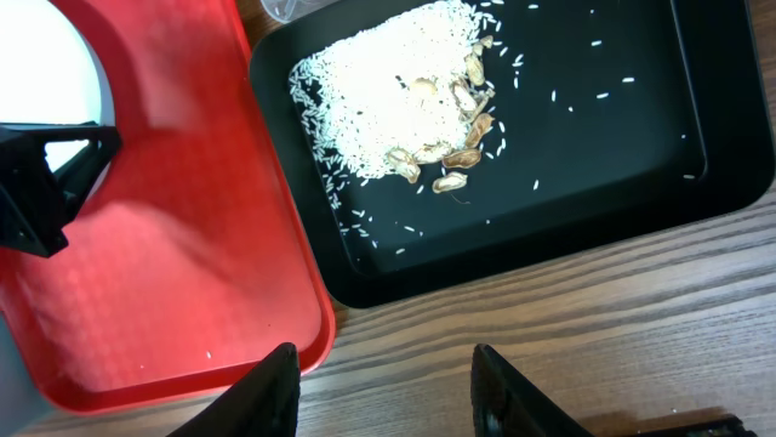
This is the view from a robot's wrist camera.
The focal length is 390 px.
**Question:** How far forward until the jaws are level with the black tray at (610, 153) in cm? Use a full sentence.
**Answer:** The along-axis distance from the fingertips to the black tray works out to 18.0cm.

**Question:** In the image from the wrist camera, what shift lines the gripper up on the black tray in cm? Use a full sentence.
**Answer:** To point right at the black tray, I need to shift 14.7cm to the right and 0.3cm up.

